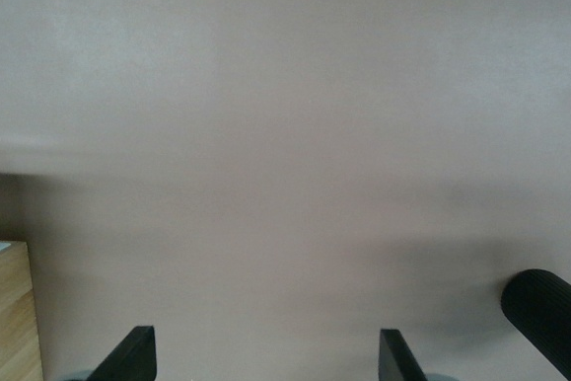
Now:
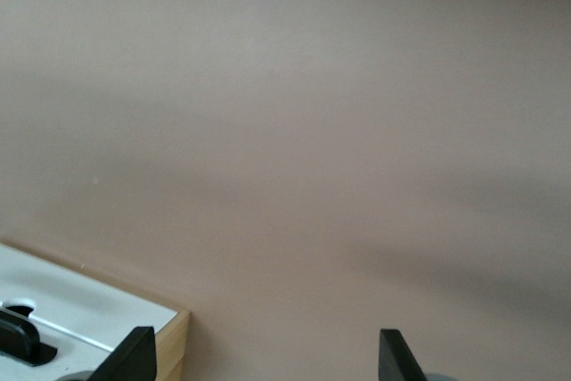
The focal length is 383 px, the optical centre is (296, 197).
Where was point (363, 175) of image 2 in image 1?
[139, 77]
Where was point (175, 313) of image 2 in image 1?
[8, 244]
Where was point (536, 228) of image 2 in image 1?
[279, 90]
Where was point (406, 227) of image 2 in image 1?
[186, 113]
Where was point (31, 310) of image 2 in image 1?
out of view
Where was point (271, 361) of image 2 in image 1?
[112, 270]
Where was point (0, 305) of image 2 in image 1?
out of view
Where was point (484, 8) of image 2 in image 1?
out of view
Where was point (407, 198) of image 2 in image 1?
[179, 89]
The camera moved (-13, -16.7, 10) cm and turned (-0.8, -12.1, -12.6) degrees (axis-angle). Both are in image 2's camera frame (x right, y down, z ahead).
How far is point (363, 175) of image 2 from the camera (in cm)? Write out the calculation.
Match in image 1: (139, 77)
Lens distortion: small
With the camera's turn undone = (139, 77) rotated by (0.8, 12.1, 12.6) degrees = (254, 56)
Shift in y = 56 − 175 = -119 px
Pixels from centre = 56 − 197 = -141 px
Depth = (focal length × move down − pixels from centre × move ahead) / shift = (383 × (-16.7) − (-141) × 10) / (-119) = (-6396.1 − (-1410)) / (-119) = -4986.1 / (-119) = 41.9 cm
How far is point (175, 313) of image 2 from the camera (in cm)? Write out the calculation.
Match in image 1: (8, 244)
Lens distortion: small
With the camera's turn undone = (8, 244) rotated by (0.8, 12.1, 12.6) degrees = (116, 185)
Shift in y = 185 − 313 = -128 px
Pixels from centre = 185 − 197 = -12 px
Depth = (focal length × move down − pixels from centre × move ahead) / shift = (383 × (-16.7) − (-12) × 10) / (-128) = (-6396.1 − (-120)) / (-128) = -6276.1 / (-128) = 49.0 cm
